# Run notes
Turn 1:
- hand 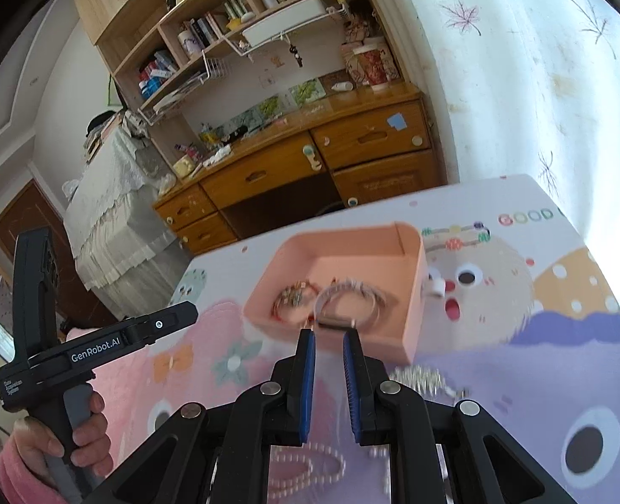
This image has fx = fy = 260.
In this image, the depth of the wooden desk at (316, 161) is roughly 814 mm.
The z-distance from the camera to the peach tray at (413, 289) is 193 mm.
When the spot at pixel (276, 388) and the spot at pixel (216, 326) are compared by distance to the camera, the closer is the spot at pixel (276, 388).
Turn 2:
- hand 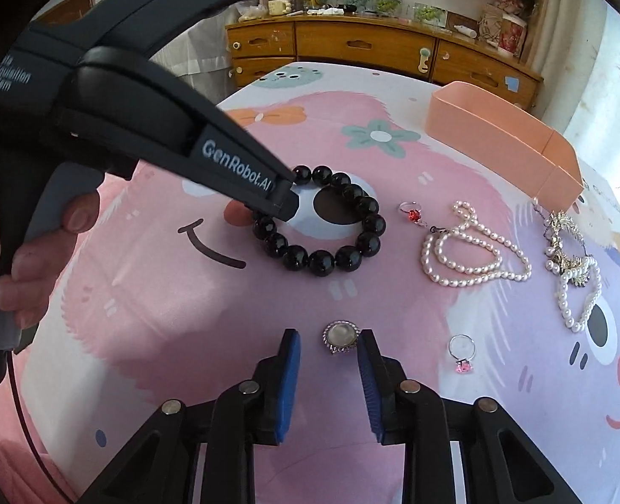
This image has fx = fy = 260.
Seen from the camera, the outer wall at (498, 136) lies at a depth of 180 mm.
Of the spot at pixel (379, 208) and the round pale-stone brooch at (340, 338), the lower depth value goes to the round pale-stone brooch at (340, 338).
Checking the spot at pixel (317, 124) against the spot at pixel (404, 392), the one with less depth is the spot at pixel (404, 392).
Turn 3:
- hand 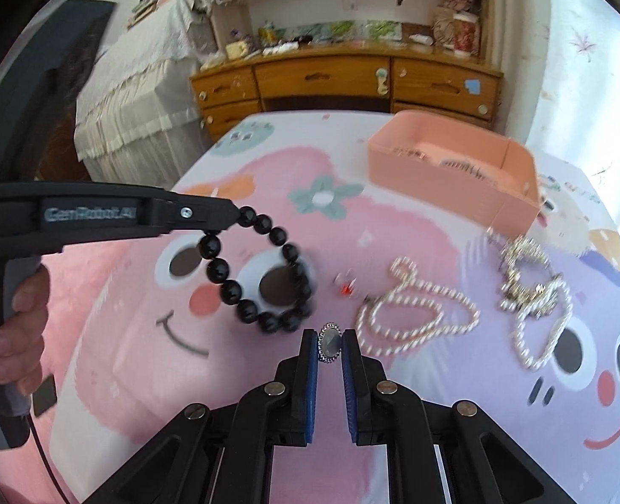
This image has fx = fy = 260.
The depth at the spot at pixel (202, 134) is 1197 mm.
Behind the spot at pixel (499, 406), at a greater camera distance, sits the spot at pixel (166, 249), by 147 mm.
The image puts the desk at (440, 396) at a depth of 132 mm.
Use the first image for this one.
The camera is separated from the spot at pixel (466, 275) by 231 mm.
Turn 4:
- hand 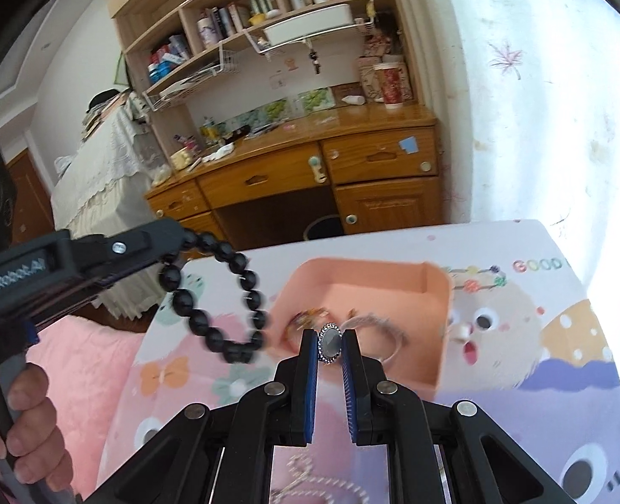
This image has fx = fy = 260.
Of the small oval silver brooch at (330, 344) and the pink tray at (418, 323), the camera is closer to the small oval silver brooch.
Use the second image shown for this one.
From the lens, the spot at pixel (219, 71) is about 1004 mm away.
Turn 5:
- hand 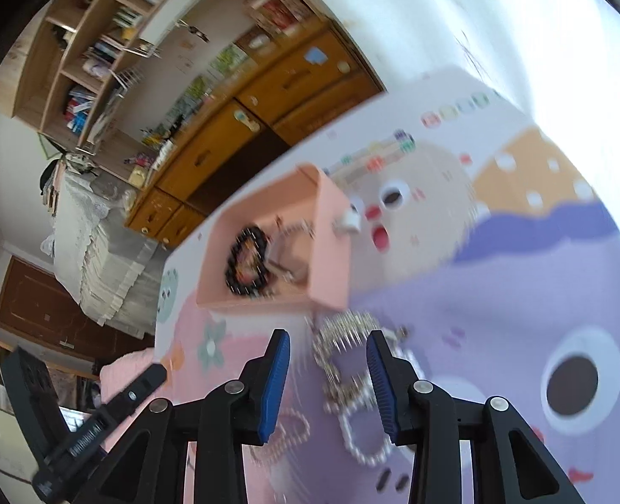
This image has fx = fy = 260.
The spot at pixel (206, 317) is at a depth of 342 mm.
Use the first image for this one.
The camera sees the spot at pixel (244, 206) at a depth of 1186 mm.
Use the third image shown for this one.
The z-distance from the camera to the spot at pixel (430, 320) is 166 mm.
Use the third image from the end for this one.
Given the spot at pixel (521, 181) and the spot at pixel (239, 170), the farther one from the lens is the spot at pixel (239, 170).
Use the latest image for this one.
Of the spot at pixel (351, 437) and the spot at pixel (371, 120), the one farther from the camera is the spot at pixel (371, 120).
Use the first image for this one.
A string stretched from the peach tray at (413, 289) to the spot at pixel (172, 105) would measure 1249 mm.
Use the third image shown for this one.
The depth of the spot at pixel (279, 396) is 72 mm.
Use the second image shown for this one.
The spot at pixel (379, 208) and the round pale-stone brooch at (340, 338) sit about 98 mm from each other.
